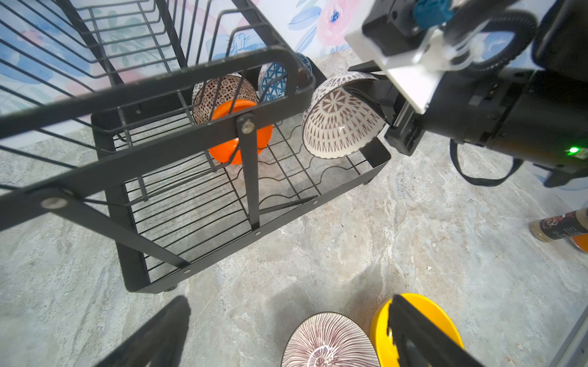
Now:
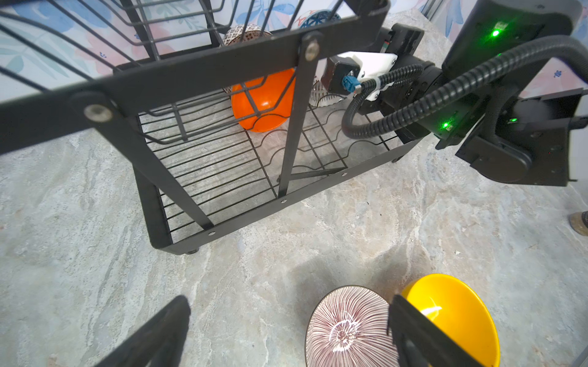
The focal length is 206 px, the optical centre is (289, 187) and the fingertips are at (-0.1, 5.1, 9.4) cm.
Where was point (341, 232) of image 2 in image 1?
[318, 256]
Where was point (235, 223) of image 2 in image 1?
[210, 258]
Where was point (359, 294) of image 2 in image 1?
[333, 320]
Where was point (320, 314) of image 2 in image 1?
[297, 343]
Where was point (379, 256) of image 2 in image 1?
[355, 277]
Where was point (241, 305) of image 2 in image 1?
[220, 340]
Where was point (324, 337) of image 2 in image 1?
[303, 365]
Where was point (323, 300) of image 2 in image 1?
[298, 329]
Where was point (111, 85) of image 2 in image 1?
[64, 180]
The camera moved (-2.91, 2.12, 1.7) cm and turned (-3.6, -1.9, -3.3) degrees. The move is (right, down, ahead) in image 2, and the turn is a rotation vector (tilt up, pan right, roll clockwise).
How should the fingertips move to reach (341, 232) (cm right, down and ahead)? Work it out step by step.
Match in image 1: (318, 256)
Lens distortion: small
Corrected for the turn = (318, 256) rotated by (3.6, 1.9, 3.3) degrees = (321, 244)
Disparity in x = 321 - 341 = -20 px
Pixels from centre = 321 - 289 = 32 px
Depth = (focal length * move right - pixels from centre * move ahead) / disparity = (206 * (-2.91) - 32 * 1.7) / (-20) = (-599.46 - 54.4) / (-20) = -653.86 / (-20) = 32.7 cm
Right of the camera ≈ 8.3 cm
Down from the camera ≈ 6.6 cm
Offset = (right, down, depth) - fingertips = (8.3, 6.6, 32.7) - (-0.1, 5.1, 9.4) = (8.4, 1.5, 23.3) cm
Between the fingers? no
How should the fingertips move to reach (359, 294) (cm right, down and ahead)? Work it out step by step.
Match in image 1: (333, 320)
Lens distortion: small
Corrected for the turn = (333, 320) rotated by (3.6, 1.9, 3.3) degrees = (331, 306)
Disparity in x = 331 - 359 = -28 px
Pixels from centre = 331 - 289 = 42 px
Depth = (focal length * move right - pixels from centre * move ahead) / disparity = (206 * (-2.91) - 42 * 1.7) / (-28) = (-599.46 - 71.4) / (-28) = -670.86 / (-28) = 24.0 cm
Right of the camera ≈ 8.1 cm
Down from the camera ≈ 11.6 cm
Offset = (right, down, depth) - fingertips = (8.1, 11.6, 24.0) - (-0.1, 5.1, 9.4) = (8.2, 6.5, 14.6) cm
Between the fingers? no
